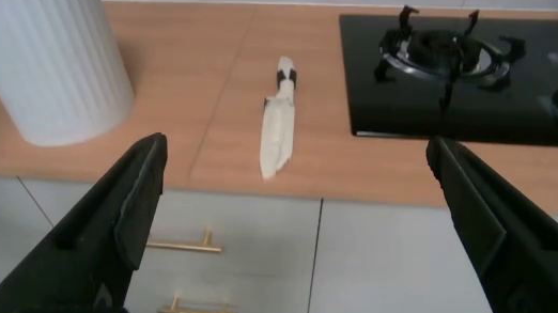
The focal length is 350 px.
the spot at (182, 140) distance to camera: 17.1 in
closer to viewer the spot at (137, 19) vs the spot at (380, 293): the spot at (380, 293)
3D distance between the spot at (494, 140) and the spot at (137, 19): 27.9 in
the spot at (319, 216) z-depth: 16.3 in
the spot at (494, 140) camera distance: 17.2 in
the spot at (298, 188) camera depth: 14.9 in
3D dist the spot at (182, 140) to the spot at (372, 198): 9.4 in
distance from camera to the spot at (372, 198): 14.7 in
